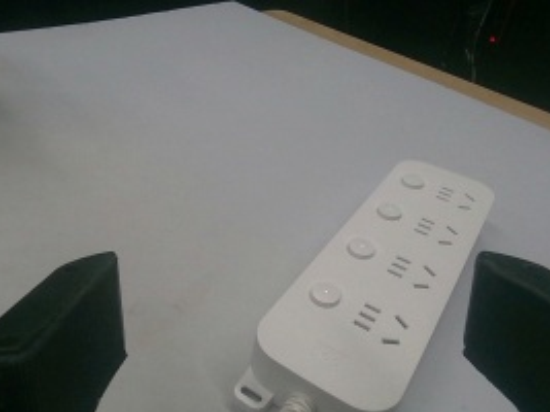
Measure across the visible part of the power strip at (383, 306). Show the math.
True span ≈ 6.5 cm
Edge pixels: (306, 270), (433, 329)
Span in pixels = √((433 - 306)² + (329 - 270)²) = 140 px
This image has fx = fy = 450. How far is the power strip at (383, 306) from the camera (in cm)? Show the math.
Depth = focal length · true span / span in pixels = 450 · 6.5 / 140 = 20.9 cm
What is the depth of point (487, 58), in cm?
178.6
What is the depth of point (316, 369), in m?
0.18
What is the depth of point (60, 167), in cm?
34.0
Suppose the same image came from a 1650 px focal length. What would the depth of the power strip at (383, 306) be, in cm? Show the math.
Depth = focal length · true span / span in pixels = 1650 · 6.5 / 140 = 76.6 cm
